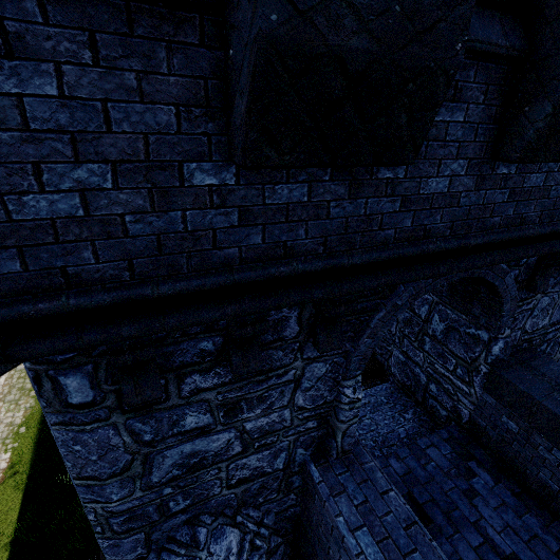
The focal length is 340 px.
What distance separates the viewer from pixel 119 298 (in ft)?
7.63

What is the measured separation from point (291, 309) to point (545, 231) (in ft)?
10.8

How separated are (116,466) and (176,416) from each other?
787mm

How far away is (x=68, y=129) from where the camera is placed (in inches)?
74.8

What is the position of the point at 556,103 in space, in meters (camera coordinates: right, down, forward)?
(2.23, -1.42, 2.61)

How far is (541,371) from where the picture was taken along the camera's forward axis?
5.67 metres

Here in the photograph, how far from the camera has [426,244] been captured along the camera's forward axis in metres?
3.28

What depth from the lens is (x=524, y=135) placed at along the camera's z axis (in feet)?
9.34

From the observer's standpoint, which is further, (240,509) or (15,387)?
(15,387)

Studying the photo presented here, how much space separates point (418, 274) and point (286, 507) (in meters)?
4.29

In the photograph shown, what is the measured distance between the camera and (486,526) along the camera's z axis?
16.4 ft

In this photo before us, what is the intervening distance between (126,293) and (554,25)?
379 cm

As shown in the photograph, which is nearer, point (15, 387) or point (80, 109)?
point (80, 109)

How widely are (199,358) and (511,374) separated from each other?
5.36m

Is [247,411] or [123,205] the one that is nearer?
[123,205]

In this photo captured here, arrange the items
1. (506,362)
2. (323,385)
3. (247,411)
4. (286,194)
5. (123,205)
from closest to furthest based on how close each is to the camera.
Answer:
(123,205), (286,194), (247,411), (323,385), (506,362)

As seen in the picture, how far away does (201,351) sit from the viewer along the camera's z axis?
3.42m

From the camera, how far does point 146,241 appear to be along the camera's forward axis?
230 centimetres

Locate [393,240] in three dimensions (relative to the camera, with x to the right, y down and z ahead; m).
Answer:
(1.08, -0.37, 3.14)

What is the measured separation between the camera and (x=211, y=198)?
2337 mm

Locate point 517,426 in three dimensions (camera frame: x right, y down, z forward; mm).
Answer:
(4062, 2501, 5488)

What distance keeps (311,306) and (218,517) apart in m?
3.32

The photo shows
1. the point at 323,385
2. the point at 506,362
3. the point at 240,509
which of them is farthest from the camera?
the point at 506,362
